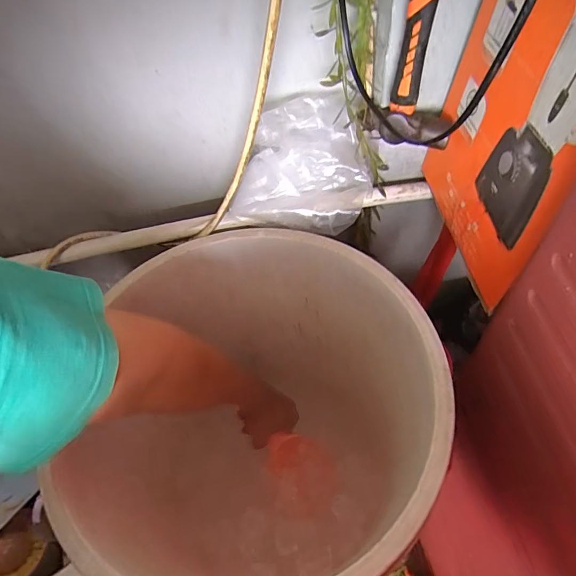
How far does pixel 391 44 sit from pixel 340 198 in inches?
6.55

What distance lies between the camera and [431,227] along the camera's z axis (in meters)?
0.618

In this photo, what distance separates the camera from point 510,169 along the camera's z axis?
36.0 centimetres

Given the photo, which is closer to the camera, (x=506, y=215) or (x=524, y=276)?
(x=524, y=276)

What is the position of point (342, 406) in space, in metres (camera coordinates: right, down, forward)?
(0.097, 0.213, 0.763)

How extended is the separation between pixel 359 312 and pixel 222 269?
183 mm

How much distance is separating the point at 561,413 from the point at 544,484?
92 mm

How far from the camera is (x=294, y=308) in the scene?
602 millimetres

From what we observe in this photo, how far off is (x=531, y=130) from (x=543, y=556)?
1.249ft

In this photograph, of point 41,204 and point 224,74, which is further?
point 41,204

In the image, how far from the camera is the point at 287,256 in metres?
0.523

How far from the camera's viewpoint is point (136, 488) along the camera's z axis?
601 mm

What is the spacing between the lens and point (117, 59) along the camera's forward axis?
676 mm

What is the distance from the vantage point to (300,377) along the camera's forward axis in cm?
74.8

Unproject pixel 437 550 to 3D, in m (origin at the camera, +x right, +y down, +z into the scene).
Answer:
(0.204, 0.359, 0.580)

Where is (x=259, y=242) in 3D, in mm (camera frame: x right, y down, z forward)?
(-35, -55, 515)

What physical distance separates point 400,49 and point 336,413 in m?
0.589

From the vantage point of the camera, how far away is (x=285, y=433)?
67.9cm

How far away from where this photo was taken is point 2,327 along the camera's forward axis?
23.8cm

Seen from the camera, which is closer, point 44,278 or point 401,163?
point 44,278

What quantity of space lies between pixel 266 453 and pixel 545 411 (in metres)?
0.460

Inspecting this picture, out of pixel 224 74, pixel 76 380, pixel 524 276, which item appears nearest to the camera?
pixel 76 380

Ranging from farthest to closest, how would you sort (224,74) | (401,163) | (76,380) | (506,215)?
(401,163), (224,74), (506,215), (76,380)
